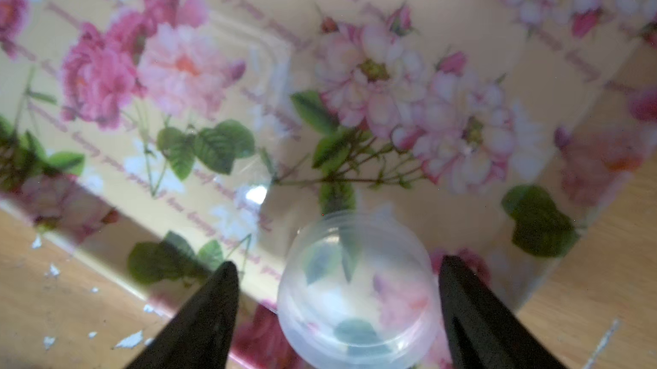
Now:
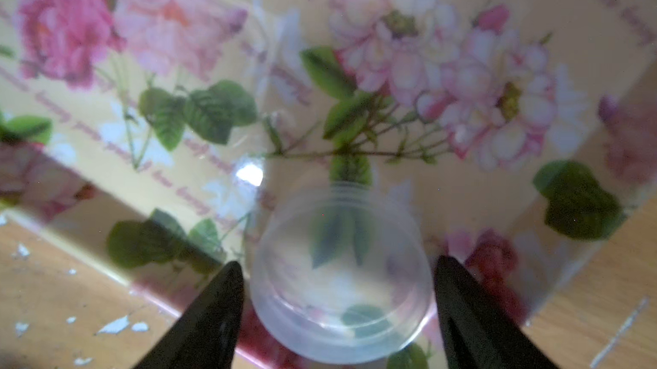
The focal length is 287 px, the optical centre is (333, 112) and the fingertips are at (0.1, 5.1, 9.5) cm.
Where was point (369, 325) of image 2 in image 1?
[357, 338]
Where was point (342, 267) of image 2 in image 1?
[333, 285]
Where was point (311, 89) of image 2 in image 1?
[301, 126]
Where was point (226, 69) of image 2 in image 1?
[229, 110]
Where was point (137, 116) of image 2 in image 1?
[155, 151]
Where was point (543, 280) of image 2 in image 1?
[511, 296]
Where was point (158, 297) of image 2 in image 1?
[169, 310]
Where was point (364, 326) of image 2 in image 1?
[353, 338]
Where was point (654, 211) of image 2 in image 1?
[615, 234]
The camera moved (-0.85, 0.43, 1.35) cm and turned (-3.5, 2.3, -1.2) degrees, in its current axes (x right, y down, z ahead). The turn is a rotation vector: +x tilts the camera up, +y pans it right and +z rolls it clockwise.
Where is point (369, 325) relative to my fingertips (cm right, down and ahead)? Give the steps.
In image 1: (357, 338)
Lens distortion: small
With the camera's turn undone = (357, 338) rotated by (3.5, -2.3, 1.2) degrees = (340, 311)
Disparity in x = 340 - 369 = -29 px
Pixels from centre = 340 - 333 = 7 px
Depth = (focal length * move right - pixels from centre * move ahead) / disparity = (287 * (-0.85) - 7 * 1.35) / (-29) = (-243.95 - 9.45) / (-29) = -253.4 / (-29) = 8.7 cm
Right of the camera ≈ 1.1 cm
Down from the camera ≈ 6.1 cm
From the fingertips = (right, down, depth) - fingertips = (1.1, 6.1, 8.7) - (0.1, 5.1, 9.5) = (1.0, 1.0, -0.8) cm
Would the fingertips close on that exact spot? yes
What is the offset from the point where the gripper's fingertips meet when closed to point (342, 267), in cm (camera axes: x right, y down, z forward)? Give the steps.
In image 1: (333, 285)
Lens distortion: small
With the camera's turn undone = (333, 285) rotated by (3.5, -2.3, 1.2) degrees = (318, 262)
Disparity in x = 318 - 342 = -24 px
Pixels from centre = 318 - 333 = -15 px
Depth = (focal length * move right - pixels from centre * move ahead) / disparity = (287 * (-0.85) - (-15) * 1.35) / (-24) = (-243.95 - (-20.25)) / (-24) = -223.7 / (-24) = 9.3 cm
Right of the camera ≈ 0.3 cm
Down from the camera ≈ 4.7 cm
From the fingertips = (right, down, depth) - fingertips = (0.3, 4.7, 9.3) - (0.1, 5.1, 9.5) = (0.2, -0.4, -0.2) cm
Would the fingertips close on that exact spot? yes
